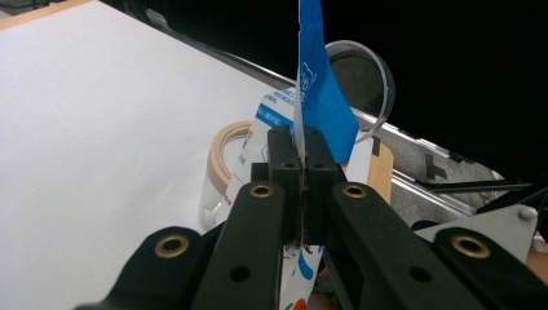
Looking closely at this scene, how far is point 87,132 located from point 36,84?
0.297 feet

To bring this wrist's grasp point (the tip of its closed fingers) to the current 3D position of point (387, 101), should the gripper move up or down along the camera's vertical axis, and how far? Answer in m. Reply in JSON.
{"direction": "up", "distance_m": 0.031}

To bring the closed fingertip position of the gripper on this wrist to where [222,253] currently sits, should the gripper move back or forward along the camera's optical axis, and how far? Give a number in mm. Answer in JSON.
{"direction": "back", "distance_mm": 52}

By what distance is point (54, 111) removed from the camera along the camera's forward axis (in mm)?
299

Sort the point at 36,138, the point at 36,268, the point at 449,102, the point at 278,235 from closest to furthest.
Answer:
the point at 278,235, the point at 36,268, the point at 36,138, the point at 449,102

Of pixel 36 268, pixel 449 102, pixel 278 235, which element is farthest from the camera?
pixel 449 102

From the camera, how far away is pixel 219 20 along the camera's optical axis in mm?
1265

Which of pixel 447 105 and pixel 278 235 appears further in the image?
pixel 447 105

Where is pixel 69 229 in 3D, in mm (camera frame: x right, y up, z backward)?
(-172, -62, -233)

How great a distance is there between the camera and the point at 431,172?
1457 mm

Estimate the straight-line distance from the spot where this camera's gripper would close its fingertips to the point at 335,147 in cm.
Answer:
4.8

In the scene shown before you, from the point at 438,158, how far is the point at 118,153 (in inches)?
66.06

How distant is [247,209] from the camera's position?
0.069 metres

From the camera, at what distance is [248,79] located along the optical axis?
441 mm

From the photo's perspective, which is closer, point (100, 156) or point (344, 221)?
point (344, 221)

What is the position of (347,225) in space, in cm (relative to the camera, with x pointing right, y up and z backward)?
(1.7, -1.7, -6.7)

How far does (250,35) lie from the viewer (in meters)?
1.270

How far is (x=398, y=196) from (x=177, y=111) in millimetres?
1197

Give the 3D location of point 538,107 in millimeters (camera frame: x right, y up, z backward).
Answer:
(1013, 183, -1068)

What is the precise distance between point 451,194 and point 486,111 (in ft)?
1.446

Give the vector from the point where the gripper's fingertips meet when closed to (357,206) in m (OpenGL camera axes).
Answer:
(0.016, -0.017, 0.037)

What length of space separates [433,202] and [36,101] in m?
1.489

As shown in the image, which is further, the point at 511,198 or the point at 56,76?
the point at 511,198

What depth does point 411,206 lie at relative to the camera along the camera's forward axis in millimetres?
1282

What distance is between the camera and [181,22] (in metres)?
1.339

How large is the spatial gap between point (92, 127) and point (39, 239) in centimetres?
12.6

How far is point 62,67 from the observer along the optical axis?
0.341 m
